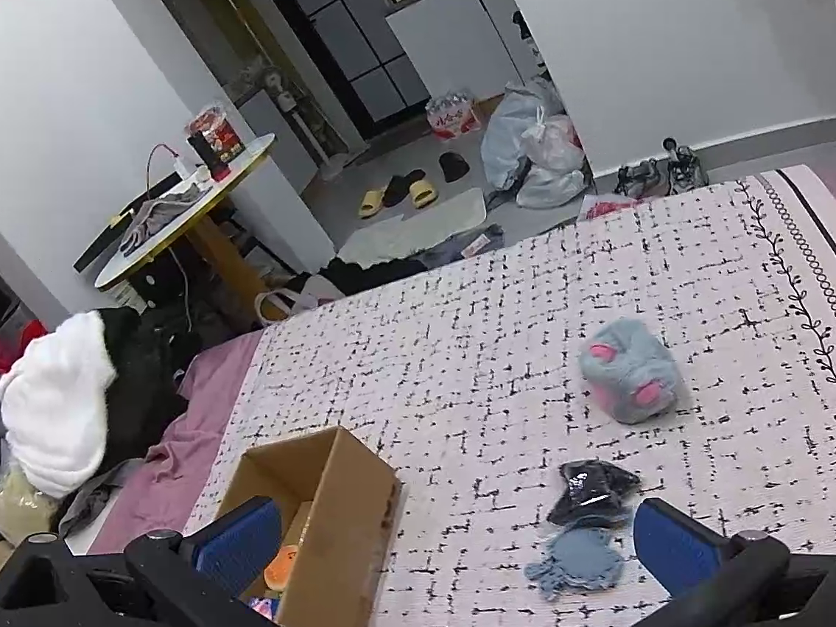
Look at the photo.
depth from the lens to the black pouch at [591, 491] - 16 inches
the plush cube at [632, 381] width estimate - 3 inches
